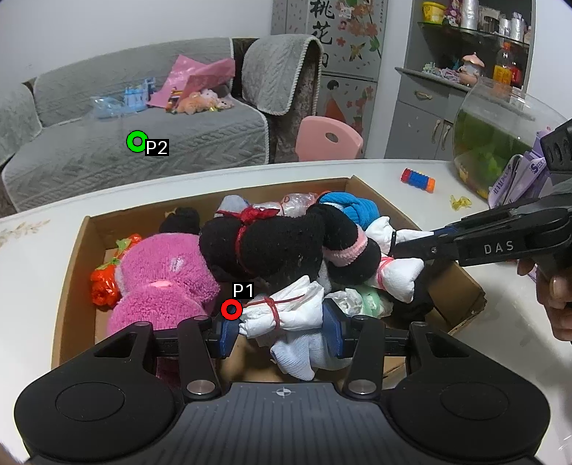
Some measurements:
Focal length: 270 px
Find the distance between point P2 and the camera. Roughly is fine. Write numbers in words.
Eight hundred fifty millimetres.
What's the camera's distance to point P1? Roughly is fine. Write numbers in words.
One hundred twenty-eight millimetres.
